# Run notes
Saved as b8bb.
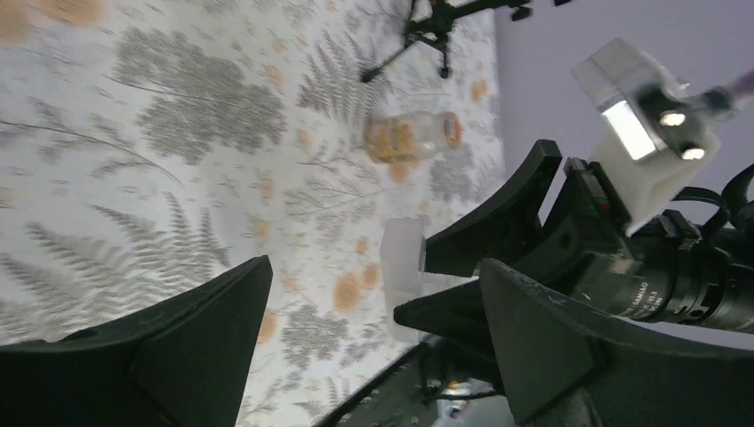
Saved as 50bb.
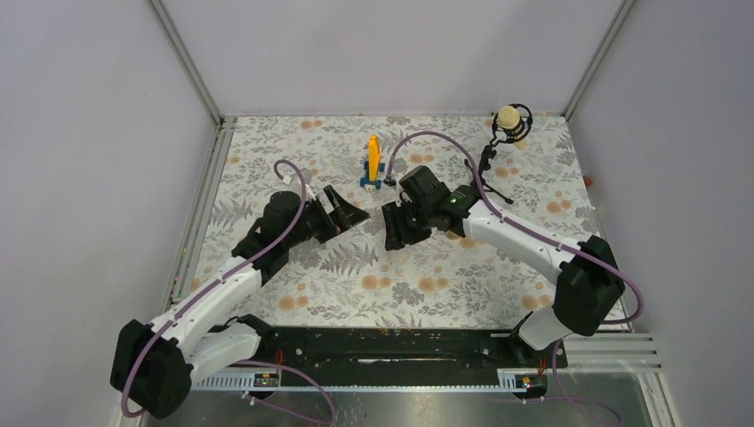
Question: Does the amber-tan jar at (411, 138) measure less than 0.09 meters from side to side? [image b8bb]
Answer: Yes

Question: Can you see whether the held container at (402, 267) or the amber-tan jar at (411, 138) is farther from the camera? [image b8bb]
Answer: The amber-tan jar

